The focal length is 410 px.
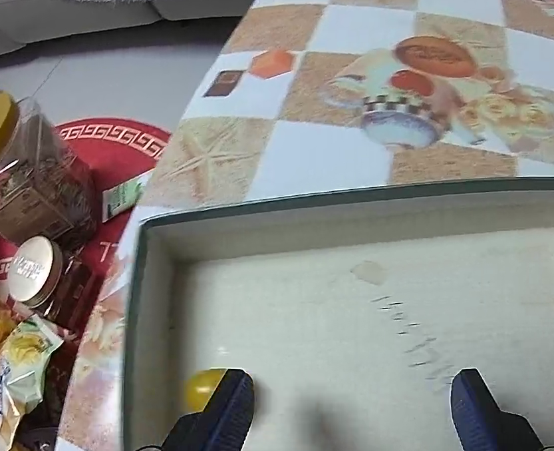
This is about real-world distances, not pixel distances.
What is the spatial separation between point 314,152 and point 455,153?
2.87 inches

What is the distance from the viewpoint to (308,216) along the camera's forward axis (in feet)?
0.531

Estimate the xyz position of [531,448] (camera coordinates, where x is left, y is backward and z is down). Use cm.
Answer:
(-5.3, -6.5, 4.7)

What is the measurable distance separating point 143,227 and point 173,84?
1.093 meters

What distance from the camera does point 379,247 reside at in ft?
0.564

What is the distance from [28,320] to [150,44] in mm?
1175

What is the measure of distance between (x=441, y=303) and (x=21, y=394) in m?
0.340

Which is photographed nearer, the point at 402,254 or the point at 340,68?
the point at 402,254

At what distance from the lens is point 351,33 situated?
257 mm

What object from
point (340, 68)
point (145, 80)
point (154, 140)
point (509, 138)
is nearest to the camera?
point (509, 138)

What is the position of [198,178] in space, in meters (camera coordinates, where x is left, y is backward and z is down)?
(0.042, -0.215, -0.025)

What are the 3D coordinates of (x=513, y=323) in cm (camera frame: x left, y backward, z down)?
(-9.6, -14.3, 3.9)

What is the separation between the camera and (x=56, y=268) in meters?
0.374

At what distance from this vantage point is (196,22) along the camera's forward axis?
1.270 metres

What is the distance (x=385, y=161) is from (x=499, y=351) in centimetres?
10.7

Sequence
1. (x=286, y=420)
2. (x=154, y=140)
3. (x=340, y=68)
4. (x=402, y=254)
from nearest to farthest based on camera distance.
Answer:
(x=286, y=420), (x=402, y=254), (x=340, y=68), (x=154, y=140)

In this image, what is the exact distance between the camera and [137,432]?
0.419 feet

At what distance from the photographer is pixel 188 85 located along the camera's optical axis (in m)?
1.122

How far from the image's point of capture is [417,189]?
0.492ft

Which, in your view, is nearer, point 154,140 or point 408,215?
point 408,215

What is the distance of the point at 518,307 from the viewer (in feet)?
0.480

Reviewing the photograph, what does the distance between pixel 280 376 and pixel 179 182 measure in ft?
0.383

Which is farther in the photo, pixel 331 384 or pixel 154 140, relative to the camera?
pixel 154 140
